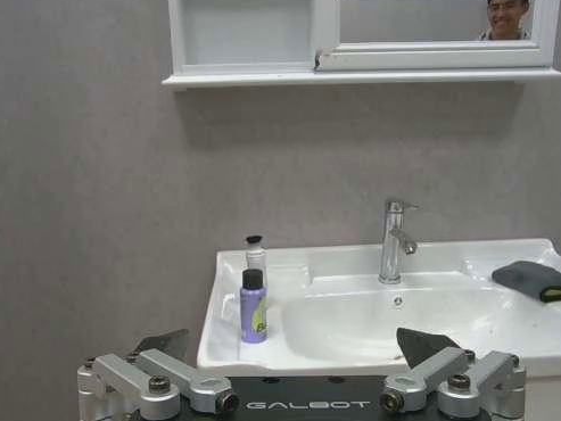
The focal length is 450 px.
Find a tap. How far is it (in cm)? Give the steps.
Location: (394, 241)
Opposite edges: (396, 282), (402, 201)
Apparent size = √((402 − 396)² + (282 − 201)²) = 81 px
Physical size ≈ 18.9 cm
Distance = focal length × physical size / apparent size = 450 × 18.9 / 81 = 105.0 cm
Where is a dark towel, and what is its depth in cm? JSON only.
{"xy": [538, 280], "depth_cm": 92.1}
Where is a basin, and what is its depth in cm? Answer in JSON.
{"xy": [417, 320], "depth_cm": 98.0}
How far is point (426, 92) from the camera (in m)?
1.007
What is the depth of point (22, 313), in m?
1.082
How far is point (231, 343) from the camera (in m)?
0.730
